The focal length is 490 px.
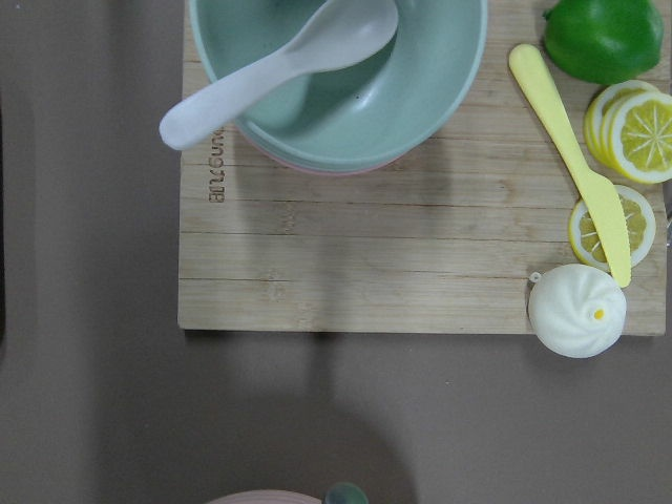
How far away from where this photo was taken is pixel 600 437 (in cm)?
34.5

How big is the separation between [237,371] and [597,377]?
0.254 meters

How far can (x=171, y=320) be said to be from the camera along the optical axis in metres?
0.335

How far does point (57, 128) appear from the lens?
1.089 ft

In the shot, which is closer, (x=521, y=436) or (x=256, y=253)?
(x=256, y=253)

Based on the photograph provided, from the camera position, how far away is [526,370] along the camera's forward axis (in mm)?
343

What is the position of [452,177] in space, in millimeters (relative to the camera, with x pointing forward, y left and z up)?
(326, -77, 49)

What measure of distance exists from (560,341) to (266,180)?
21.4 centimetres

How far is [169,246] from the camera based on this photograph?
0.335 metres

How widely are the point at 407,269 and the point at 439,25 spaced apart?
15.0cm

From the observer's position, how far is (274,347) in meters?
0.338

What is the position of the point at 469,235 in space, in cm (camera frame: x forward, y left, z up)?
(32.7, -8.9, 1.0)

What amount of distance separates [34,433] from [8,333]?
7.1cm

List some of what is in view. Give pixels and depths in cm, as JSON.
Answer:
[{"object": "wooden board", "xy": [419, 263], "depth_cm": 32.6}, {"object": "bowl", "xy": [347, 95], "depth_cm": 26.7}]

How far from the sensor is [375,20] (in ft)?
0.829

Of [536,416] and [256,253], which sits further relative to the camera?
[536,416]

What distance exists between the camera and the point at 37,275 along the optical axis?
13.09 inches
